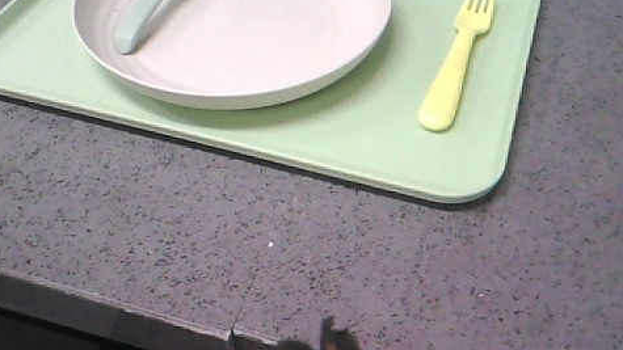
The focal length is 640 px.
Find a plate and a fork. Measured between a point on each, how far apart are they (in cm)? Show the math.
Plate: at (297, 5), depth ≈ 49.4 cm
Fork: at (474, 19), depth ≈ 47.9 cm
Offset in the image plane ≈ 13.2 cm
Depth offset = 49.4 - 47.9 = 1.5 cm
Distance = √(offset in the image plane² + depth offset²) = √(13.2² + 1.5²) = 13.3 cm
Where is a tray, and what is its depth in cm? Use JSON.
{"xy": [354, 130], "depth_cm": 41.0}
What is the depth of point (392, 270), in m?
0.344
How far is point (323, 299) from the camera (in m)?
0.333
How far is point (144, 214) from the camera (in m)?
0.370
